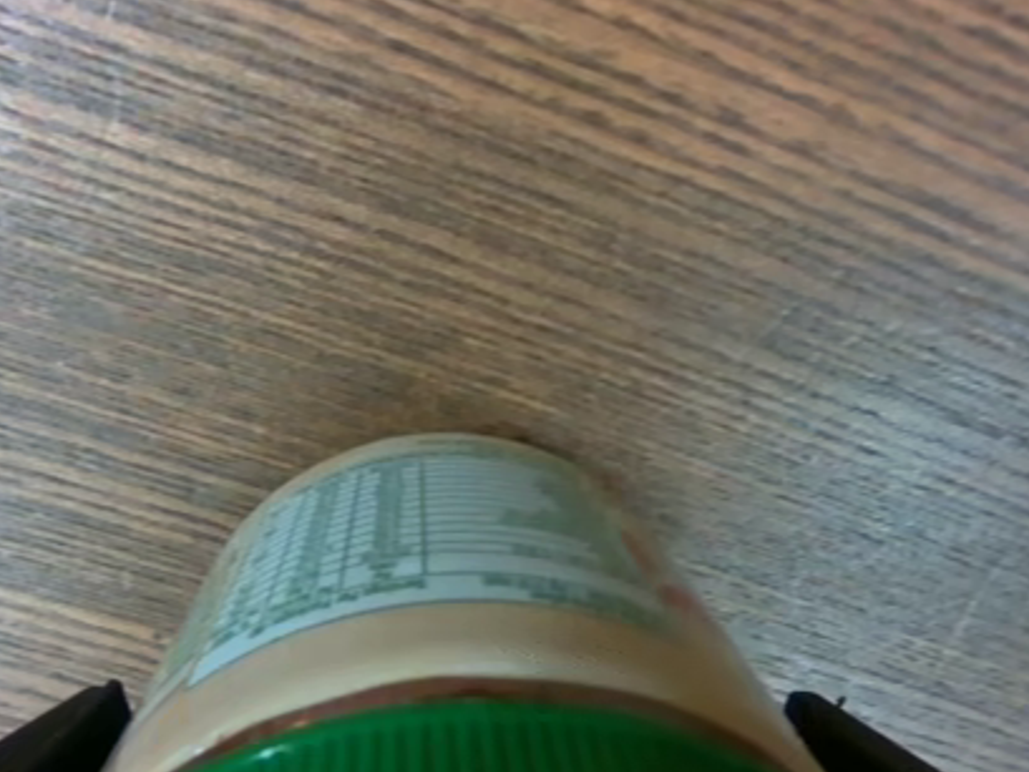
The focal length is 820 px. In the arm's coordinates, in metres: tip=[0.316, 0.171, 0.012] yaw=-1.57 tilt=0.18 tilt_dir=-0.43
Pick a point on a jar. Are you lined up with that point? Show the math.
Jar: at (439, 559)
Going straight down, the gripper lands at: (440, 629)
Offset right in the image: about -0.002 m
Offset up in the image: about 0.027 m
Image right, in the arm's axes = (cos(yaw), sin(yaw)) = (cos(-1.57), sin(-1.57)) = (0.001, -1.000)
Image up, in the arm's axes = (-sin(yaw), cos(yaw)) = (1.000, 0.001)
Move = offset right * image right + offset up * image up = -0.002 * (0.001, -1.000) + 0.027 * (1.000, 0.001) = (0.027, 0.002) m
Target = tip + move = (0.316, 0.171) + (0.027, 0.002) = (0.343, 0.173) m
Distance to move = sqrt(0.027^2 + 0.002^2) = 0.027 m
Lined up (within 0.02 m)? 0.027 >= 0.02, so no
